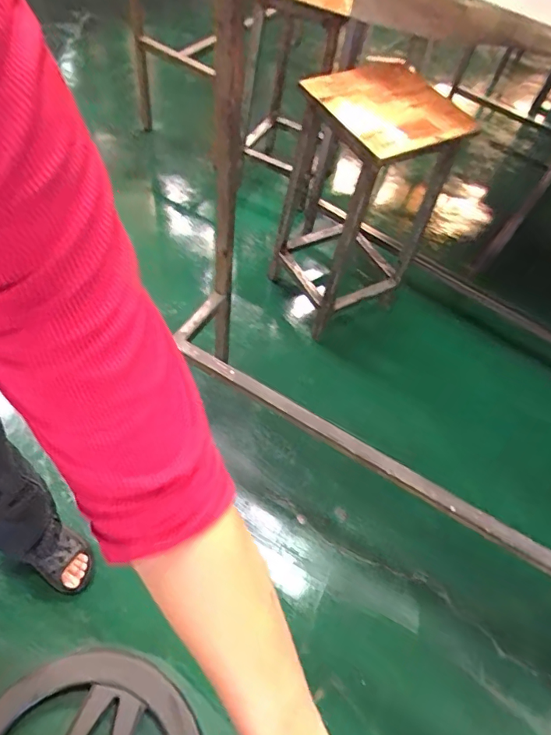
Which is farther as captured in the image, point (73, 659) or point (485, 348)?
point (485, 348)

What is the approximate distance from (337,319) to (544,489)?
828 millimetres

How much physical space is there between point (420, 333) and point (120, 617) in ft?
3.80

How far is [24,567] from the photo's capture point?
1.00 meters

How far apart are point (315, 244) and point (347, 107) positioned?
49.4 centimetres

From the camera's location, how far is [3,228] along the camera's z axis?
0.15 meters

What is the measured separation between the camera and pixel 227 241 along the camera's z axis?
0.98m

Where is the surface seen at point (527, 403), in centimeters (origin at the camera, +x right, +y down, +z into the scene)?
(79.0, 11.5, 147.4)

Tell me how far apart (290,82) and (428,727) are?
74.24 inches

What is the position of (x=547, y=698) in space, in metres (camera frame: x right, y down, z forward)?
(0.578, 0.705, 0.971)

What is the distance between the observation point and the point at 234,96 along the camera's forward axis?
717 mm

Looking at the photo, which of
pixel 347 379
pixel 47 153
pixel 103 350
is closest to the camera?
pixel 47 153

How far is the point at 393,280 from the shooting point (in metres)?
1.45

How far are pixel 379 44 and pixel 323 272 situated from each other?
3.343 ft

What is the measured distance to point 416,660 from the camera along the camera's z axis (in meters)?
0.99

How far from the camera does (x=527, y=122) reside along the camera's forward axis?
2.10 m

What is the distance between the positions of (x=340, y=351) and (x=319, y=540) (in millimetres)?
584

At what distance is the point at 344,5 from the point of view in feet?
4.03

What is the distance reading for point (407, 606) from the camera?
1.05 metres

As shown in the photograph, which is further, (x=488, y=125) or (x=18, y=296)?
(x=488, y=125)

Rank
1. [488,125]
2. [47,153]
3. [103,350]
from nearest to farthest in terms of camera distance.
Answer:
1. [47,153]
2. [103,350]
3. [488,125]

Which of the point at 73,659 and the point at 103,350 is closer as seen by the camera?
the point at 103,350

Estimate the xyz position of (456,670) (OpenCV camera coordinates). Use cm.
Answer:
(39.5, 66.4, 99.3)
